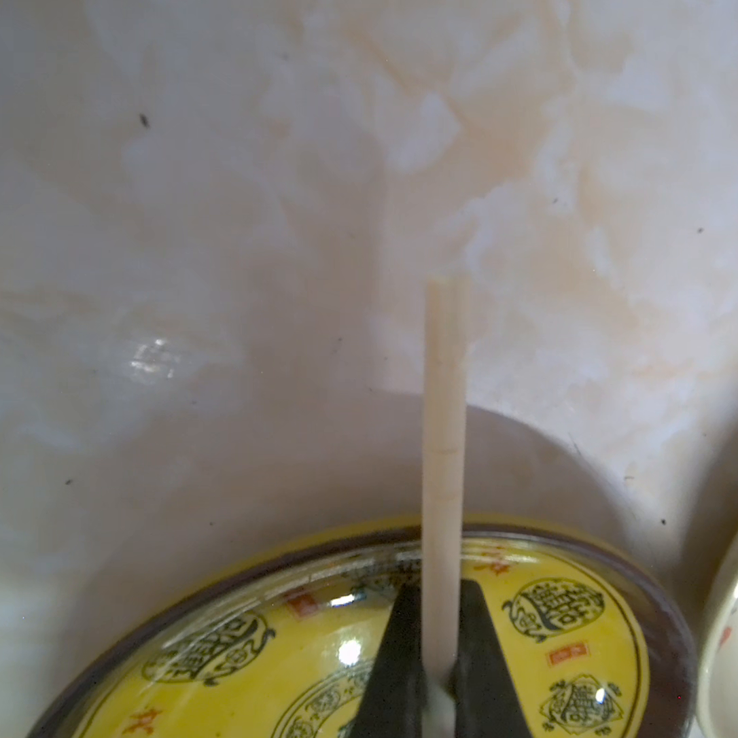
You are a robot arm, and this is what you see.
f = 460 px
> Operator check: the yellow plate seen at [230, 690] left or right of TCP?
left
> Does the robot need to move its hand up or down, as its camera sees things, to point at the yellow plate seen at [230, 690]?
down
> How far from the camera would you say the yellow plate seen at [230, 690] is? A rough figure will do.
approx. 10 centimeters
